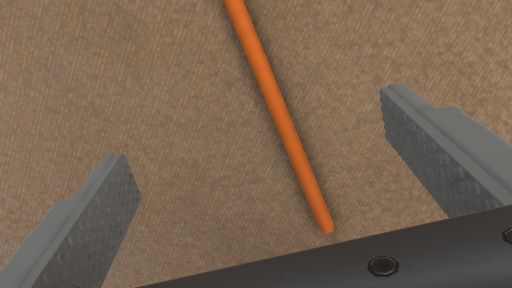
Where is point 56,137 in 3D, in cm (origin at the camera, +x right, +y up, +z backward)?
(-11.3, 0.4, -24.4)

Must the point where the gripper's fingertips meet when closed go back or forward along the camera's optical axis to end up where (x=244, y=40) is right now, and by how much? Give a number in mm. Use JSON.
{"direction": "forward", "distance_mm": 30}

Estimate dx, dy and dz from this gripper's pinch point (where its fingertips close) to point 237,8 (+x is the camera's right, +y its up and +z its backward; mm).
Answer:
(-9, 67, -23)

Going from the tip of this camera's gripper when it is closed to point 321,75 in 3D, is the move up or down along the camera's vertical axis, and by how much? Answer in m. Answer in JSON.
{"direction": "up", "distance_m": 0.038}

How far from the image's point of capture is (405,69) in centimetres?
23.0

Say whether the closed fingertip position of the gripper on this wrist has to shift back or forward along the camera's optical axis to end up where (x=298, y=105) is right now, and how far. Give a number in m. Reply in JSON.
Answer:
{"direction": "forward", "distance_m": 0.052}

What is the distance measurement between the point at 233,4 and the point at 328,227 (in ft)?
0.455

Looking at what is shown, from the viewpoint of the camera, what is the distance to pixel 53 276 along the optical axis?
11.7 cm

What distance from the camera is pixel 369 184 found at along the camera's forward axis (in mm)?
257

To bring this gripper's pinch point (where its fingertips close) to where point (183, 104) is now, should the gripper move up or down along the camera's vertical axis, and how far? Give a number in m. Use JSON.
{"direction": "up", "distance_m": 0.023}

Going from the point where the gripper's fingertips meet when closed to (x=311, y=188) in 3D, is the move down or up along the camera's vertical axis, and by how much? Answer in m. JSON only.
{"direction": "down", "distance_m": 0.025}

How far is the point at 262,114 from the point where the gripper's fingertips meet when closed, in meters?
0.057

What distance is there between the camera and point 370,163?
0.251 meters

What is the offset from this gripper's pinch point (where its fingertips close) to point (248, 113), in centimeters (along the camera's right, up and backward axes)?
(-0.4, 1.8, -5.3)

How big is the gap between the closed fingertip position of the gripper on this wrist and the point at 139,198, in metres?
0.057

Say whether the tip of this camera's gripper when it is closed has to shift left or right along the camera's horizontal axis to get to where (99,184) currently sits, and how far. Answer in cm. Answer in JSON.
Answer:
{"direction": "left", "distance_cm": 5.7}

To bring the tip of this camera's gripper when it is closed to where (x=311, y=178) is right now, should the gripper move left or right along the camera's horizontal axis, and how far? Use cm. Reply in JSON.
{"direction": "right", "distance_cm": 3.2}

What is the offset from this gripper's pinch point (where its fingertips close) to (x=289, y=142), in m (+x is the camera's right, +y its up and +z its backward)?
(0.019, 0.002, -0.051)
